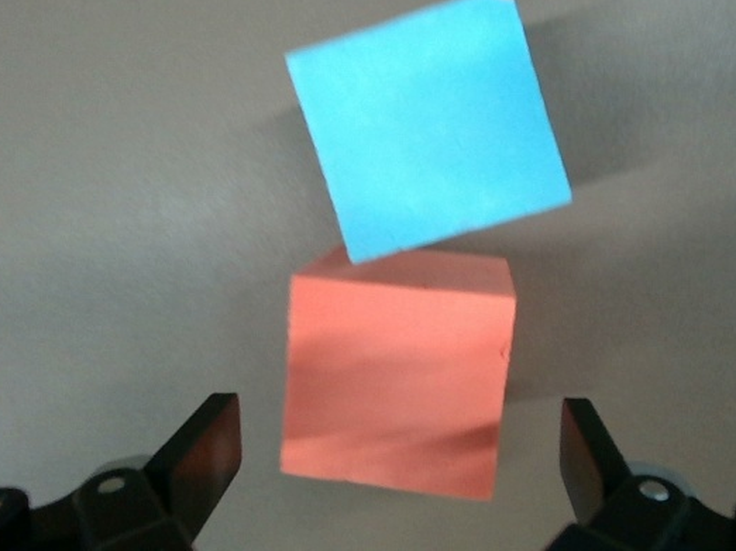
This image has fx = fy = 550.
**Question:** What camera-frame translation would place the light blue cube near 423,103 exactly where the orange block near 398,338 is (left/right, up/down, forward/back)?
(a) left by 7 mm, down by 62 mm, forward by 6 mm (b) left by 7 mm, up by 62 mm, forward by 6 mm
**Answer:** (a) left by 7 mm, down by 62 mm, forward by 6 mm

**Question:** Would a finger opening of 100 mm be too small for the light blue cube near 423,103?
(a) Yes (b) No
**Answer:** (b) No

